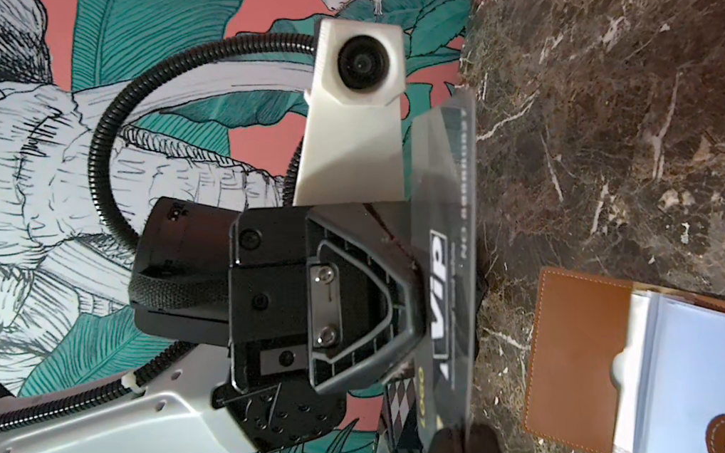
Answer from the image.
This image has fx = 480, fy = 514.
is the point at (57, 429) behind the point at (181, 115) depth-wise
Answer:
No.
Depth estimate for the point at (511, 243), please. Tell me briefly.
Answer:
It's about 48.6 cm away.
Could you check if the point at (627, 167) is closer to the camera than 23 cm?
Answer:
No.
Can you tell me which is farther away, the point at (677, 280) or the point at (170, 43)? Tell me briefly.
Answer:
That's the point at (170, 43).
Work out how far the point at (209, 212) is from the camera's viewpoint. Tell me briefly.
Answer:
It's 28.2 cm away.
